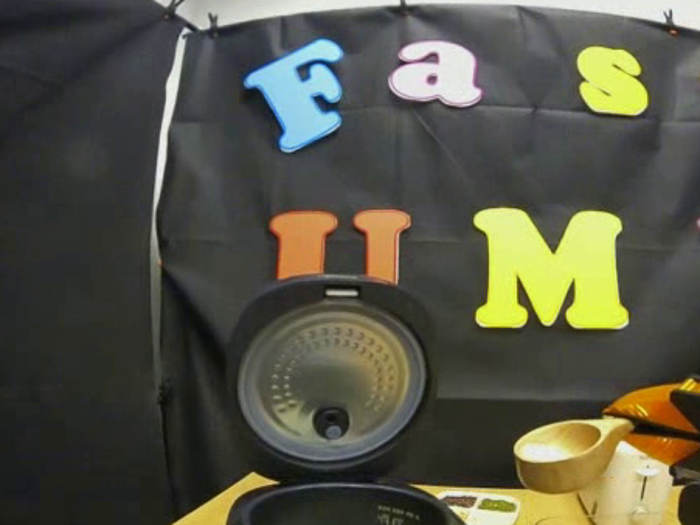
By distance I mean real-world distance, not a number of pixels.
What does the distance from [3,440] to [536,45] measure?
1527 mm

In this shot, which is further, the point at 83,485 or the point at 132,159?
the point at 132,159

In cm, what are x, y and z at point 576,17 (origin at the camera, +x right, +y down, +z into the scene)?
(58.5, -76.2, 106.1)

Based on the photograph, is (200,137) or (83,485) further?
(200,137)

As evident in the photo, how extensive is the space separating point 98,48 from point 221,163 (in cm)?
46.1

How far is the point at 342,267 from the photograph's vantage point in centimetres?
106.4

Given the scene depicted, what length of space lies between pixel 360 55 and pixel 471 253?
63.5 cm

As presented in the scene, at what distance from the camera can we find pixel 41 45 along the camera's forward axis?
823 mm

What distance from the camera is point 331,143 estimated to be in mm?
1133

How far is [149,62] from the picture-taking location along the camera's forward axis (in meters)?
1.12

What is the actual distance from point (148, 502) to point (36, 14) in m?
1.32

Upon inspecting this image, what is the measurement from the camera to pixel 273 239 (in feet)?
3.62

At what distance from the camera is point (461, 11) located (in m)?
1.12

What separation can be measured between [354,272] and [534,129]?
0.55 m

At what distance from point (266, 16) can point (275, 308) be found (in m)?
1.20

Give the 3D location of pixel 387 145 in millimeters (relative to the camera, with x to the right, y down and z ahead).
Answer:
(85, -307, 1105)

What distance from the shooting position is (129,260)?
105.4 cm

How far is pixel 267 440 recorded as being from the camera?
473 mm

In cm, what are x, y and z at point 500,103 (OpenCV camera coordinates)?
(34.4, -43.0, 106.5)

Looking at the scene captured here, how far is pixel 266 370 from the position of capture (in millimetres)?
476
